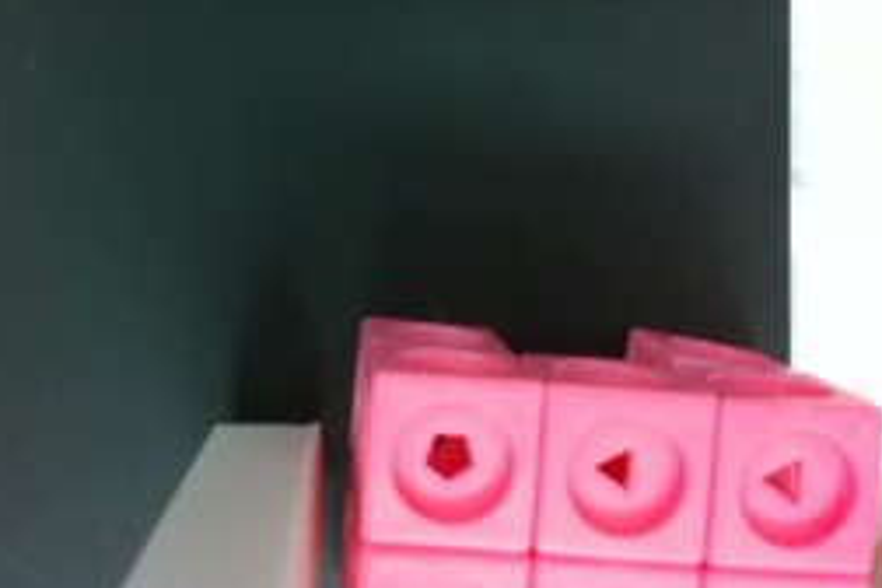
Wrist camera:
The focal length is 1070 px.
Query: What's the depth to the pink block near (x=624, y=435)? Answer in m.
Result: 0.121
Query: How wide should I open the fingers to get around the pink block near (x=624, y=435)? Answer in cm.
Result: 1.8
